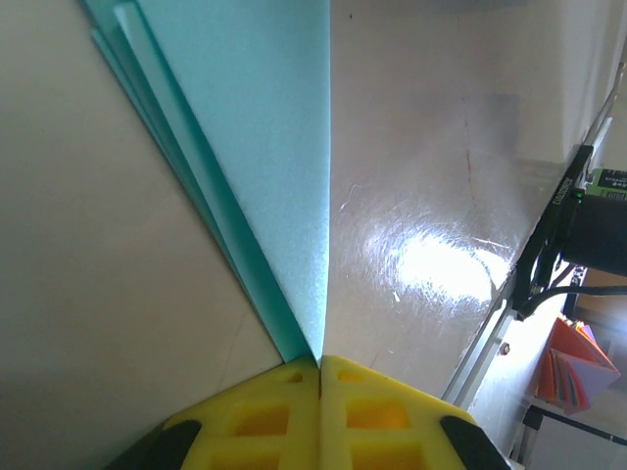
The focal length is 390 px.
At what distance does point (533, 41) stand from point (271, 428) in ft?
0.62

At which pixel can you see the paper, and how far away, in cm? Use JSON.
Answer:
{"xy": [265, 148], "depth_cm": 6.5}

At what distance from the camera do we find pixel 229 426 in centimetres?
6.4

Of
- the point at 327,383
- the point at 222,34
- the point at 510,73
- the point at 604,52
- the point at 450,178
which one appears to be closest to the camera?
the point at 222,34

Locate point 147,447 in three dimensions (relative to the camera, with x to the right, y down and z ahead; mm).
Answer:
(-28, 36, 64)

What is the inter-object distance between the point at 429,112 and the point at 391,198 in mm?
28

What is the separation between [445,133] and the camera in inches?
4.83

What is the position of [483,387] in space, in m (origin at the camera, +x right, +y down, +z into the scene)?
(0.125, 0.113, 0.281)

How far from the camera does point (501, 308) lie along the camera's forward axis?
272 millimetres

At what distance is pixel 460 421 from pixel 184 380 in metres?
0.05

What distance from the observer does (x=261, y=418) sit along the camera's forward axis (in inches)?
2.84

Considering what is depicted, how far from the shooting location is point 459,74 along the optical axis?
120 millimetres

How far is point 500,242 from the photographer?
0.718 ft

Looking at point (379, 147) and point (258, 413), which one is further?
point (379, 147)

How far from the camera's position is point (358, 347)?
0.11 meters

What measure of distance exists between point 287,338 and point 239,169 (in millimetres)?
40

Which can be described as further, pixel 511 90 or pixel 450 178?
pixel 511 90

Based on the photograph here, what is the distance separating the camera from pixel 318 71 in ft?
0.23
